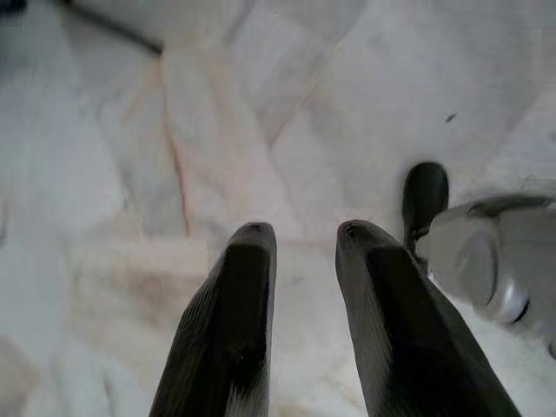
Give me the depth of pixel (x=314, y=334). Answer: Around 648 millimeters.
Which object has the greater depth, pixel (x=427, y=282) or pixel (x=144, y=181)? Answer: Pixel (x=144, y=181) is the more distant one.
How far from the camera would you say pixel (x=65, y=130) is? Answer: Around 826 millimeters.
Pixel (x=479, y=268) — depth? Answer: 252 millimeters.
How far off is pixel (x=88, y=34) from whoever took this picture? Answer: Approximately 827 millimeters.
